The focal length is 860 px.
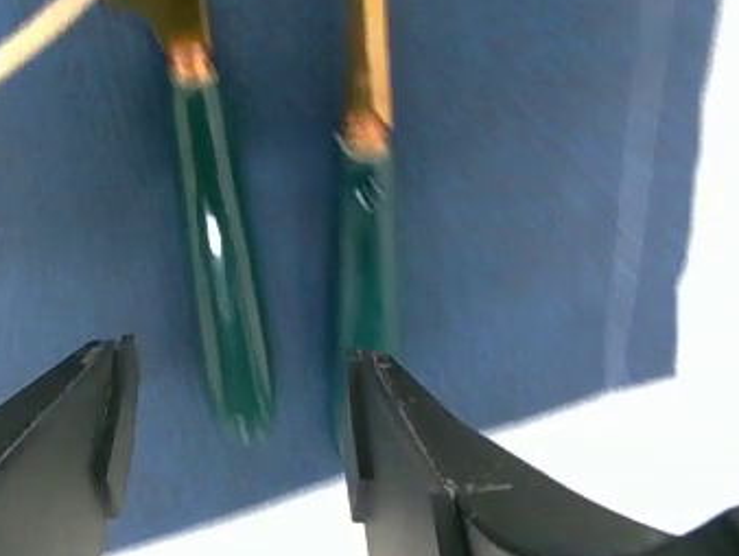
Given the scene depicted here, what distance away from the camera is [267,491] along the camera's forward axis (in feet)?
0.68

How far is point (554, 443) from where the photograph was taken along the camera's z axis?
0.24 m

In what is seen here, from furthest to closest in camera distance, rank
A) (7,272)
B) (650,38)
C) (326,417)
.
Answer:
1. (326,417)
2. (650,38)
3. (7,272)

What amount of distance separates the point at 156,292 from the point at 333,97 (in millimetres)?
52

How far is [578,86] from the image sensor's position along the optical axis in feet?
0.58

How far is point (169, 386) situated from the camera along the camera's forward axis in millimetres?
182

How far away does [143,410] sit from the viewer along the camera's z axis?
18.3 cm

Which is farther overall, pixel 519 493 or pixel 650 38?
pixel 650 38

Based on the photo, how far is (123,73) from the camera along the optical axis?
144 mm

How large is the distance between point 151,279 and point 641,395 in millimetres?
140

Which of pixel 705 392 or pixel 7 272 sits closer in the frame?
pixel 7 272

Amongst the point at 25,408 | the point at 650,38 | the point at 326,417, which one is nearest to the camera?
the point at 25,408

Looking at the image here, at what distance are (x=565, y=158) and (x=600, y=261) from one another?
31 millimetres

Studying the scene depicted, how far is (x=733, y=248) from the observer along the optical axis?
221 mm

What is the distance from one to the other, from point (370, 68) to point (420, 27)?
0.040 ft

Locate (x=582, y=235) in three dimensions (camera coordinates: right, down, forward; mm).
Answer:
(47, -9, 197)

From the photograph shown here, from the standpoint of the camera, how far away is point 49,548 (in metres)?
0.10

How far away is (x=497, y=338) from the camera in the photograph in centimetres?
20.5

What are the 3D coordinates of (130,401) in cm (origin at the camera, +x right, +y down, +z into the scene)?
(-4.5, 2.3, 15.8)

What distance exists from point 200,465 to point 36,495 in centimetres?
10.1

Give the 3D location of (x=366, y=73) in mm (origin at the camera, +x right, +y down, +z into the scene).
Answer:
(-1, -37, 157)

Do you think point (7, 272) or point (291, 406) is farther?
point (291, 406)

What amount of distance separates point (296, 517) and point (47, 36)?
13.7 cm
